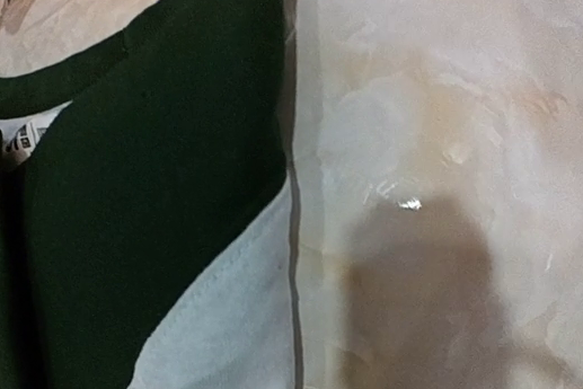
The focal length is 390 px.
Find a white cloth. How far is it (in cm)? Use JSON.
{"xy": [228, 339], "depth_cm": 9.0}
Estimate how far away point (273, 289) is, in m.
0.09
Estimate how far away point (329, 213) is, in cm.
10.3
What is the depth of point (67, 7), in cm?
15.7
